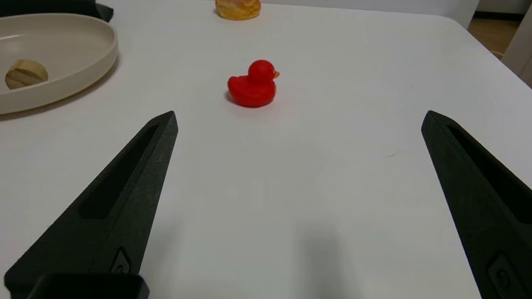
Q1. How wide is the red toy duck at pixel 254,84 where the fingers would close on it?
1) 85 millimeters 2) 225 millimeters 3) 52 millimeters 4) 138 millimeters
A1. 3

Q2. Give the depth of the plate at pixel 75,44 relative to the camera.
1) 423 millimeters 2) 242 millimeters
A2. 1

